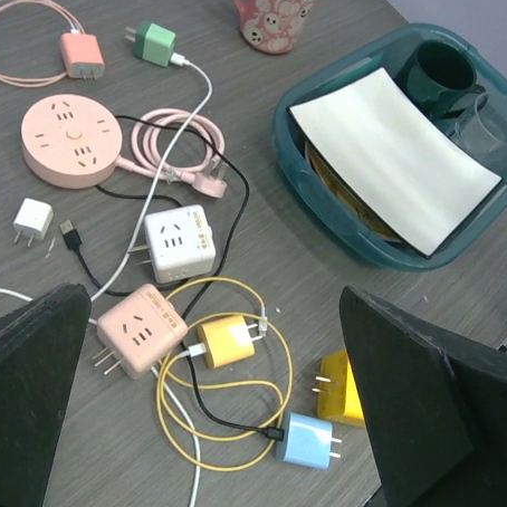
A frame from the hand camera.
Input: A sideways reach starts at the yellow charger @ <227, 341> and ends at the round pink socket @ <70, 141>. Which image direction is that, right or left?
Output: Left
Input: If the picture were rotated 90 degrees to the right, would the pink cube socket @ <139, 328> sit above or below the yellow charger @ <227, 341>?
Output: Above
Input: With sorted(objs, key=lambda o: -o.x), would the round pink socket @ <70, 141> appear before or after a detection at the image's centre column?
Output: After
Input: The blue charger @ <306, 440> is smaller than the round pink socket @ <70, 141> in real life: true or false?
Output: True
Input: If you packed items into a bag while scanning the picture left to right, would the pink cube socket @ <139, 328> go in after the blue charger @ <306, 440>?
Output: No
Input: If a sideways scanning beam hits the white cube socket @ <181, 242> after the blue charger @ <306, 440>, is it travelling toward the left or right?
Output: Left
